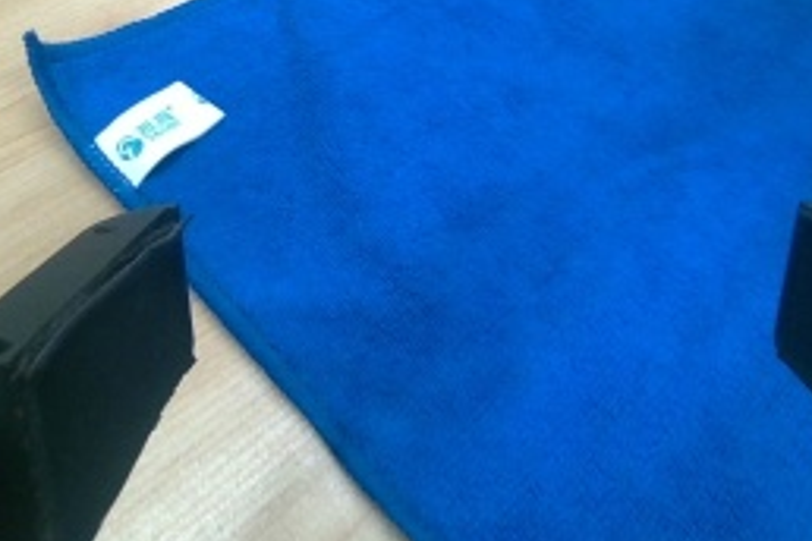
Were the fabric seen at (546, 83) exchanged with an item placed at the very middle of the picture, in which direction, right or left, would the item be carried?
right
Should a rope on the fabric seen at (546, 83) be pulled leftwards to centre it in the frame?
yes
